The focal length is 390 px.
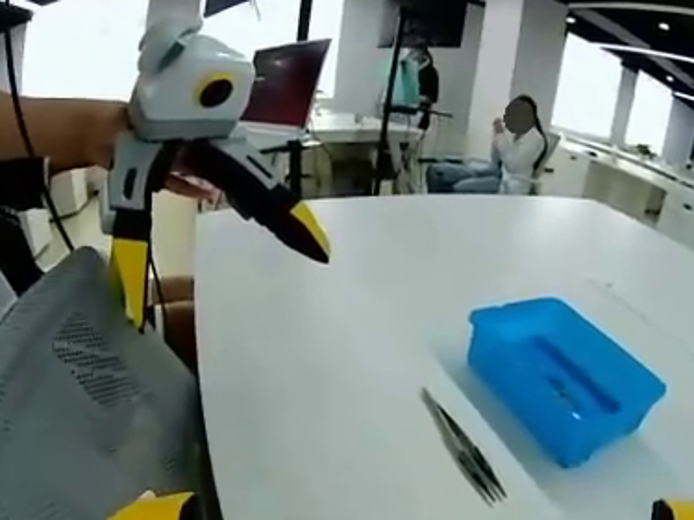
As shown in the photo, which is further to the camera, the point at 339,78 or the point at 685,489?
the point at 339,78

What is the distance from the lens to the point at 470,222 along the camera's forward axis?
2.475 ft

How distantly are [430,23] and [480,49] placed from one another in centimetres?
297.4

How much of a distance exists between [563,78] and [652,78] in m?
2.03

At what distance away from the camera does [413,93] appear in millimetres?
1906

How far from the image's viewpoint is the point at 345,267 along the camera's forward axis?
0.54 m

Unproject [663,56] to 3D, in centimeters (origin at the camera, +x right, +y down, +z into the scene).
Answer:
(418.0, -326.9, 371.3)

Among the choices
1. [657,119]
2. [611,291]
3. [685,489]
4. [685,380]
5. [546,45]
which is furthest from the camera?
[657,119]

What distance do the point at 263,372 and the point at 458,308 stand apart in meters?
0.24

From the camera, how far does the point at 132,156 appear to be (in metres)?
0.23

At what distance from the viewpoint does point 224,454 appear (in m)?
0.26

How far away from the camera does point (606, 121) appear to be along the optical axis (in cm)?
466.3

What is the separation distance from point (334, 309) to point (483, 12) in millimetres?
5233

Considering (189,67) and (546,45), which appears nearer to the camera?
(189,67)

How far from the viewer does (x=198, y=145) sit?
255mm

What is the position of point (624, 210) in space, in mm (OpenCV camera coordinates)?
(2395, -551, 2830)

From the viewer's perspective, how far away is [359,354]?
0.37m

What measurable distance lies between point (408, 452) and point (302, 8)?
1.03 metres

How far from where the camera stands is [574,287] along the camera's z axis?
1.688 ft

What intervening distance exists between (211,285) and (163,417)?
236mm

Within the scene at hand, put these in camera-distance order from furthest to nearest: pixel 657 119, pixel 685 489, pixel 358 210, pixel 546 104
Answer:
pixel 657 119 > pixel 546 104 > pixel 358 210 > pixel 685 489

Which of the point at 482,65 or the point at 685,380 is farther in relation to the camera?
the point at 482,65

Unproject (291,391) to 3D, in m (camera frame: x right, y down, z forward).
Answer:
(-0.051, 0.110, 0.323)
